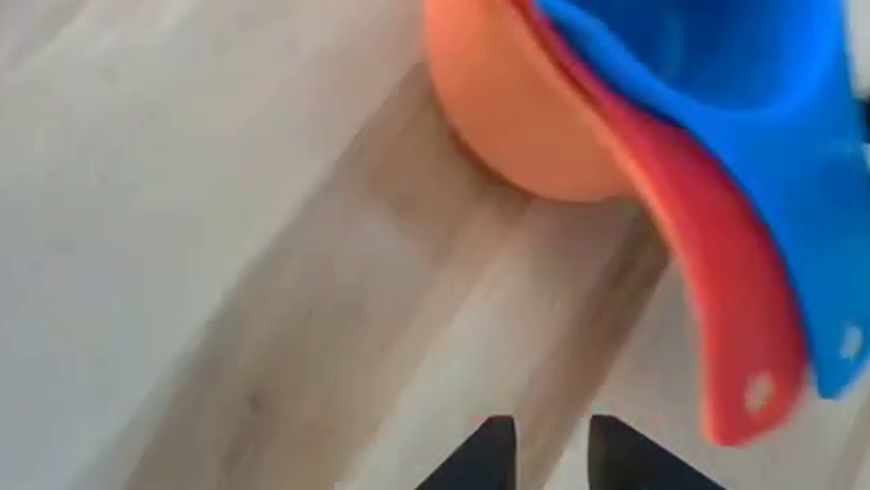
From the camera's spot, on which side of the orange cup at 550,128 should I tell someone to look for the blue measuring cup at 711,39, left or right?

Right

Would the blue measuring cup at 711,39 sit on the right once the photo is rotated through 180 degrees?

No

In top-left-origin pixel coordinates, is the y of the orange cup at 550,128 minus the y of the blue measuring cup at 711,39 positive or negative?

Positive

